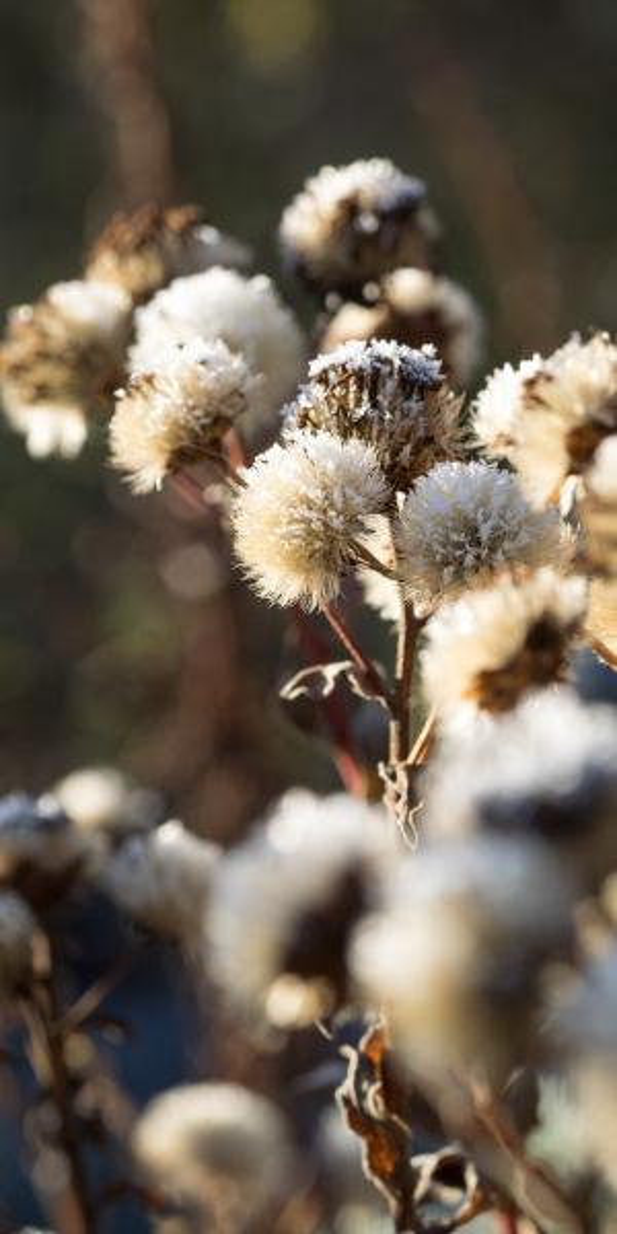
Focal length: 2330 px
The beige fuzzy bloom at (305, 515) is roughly 1.8 centimetres across.
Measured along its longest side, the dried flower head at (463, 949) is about 1.8 centimetres.
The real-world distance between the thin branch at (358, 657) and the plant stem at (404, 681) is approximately 0.7 centimetres.
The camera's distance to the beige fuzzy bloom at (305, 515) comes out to 24.2 centimetres.
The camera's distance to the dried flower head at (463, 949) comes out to 17.5 centimetres.
